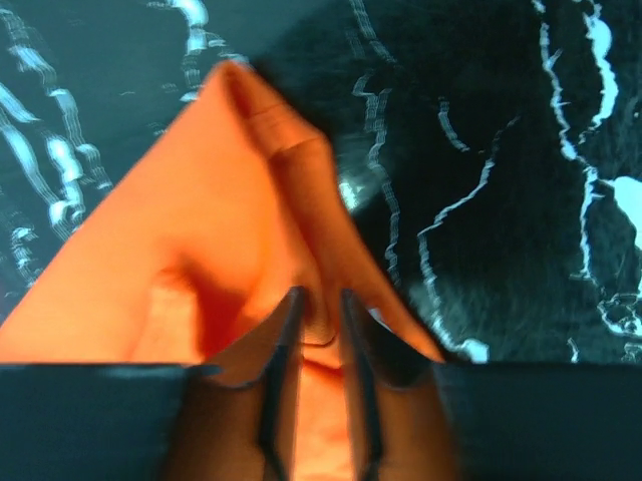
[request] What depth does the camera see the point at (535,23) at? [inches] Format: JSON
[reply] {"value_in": 4}
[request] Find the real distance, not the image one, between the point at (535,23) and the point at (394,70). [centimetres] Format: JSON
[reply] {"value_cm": 4}
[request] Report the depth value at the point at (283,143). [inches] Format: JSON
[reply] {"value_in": 5}
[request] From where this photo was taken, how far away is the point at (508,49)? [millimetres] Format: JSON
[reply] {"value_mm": 102}
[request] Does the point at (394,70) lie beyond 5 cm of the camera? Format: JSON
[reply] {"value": true}
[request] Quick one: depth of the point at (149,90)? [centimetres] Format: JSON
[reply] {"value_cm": 15}
